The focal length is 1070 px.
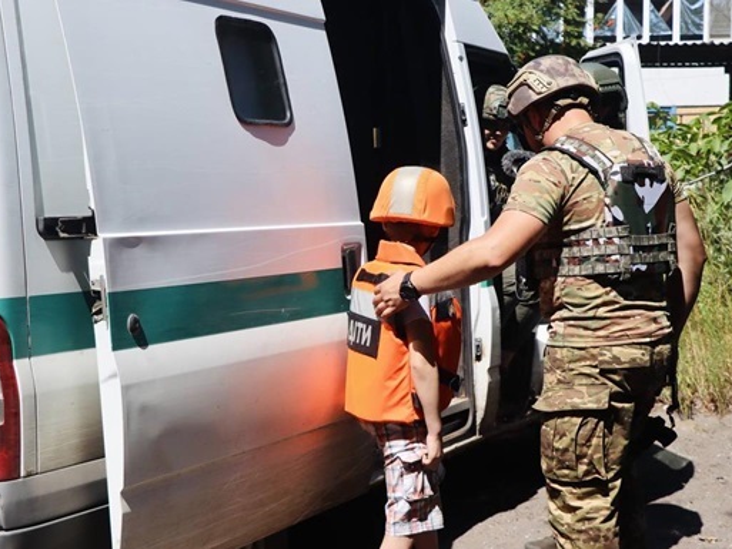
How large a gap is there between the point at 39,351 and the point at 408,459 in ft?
4.32

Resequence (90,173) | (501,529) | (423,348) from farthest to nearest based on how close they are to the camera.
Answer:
1. (501,529)
2. (423,348)
3. (90,173)

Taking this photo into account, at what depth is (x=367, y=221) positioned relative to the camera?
17.4 feet

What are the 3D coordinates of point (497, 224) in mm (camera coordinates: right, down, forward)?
(393, -149, 3195)

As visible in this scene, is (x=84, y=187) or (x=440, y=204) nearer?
(x=84, y=187)

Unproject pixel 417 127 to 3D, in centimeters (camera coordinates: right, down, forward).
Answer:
(24, -68, 495)

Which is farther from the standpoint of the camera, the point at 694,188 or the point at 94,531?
the point at 694,188

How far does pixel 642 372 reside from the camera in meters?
3.39

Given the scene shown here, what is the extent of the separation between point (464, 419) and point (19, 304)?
2.40m

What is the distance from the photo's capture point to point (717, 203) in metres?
7.86

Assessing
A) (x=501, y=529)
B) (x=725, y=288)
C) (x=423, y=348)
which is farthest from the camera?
(x=725, y=288)

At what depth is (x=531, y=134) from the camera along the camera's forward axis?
3.58 m

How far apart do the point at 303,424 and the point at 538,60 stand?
4.66 ft

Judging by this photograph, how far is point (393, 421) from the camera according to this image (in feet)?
11.6

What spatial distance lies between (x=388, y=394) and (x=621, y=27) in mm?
19203

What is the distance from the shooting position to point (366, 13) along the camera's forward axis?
201 inches

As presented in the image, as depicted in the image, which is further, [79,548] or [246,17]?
[246,17]

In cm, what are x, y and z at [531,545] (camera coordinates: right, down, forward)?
(72, 117, 462)

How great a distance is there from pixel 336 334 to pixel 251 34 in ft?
3.46

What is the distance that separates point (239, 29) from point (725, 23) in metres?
21.2

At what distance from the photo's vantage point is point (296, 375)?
3515 millimetres

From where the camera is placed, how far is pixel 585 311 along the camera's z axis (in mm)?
3377

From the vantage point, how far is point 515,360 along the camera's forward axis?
5.32 m
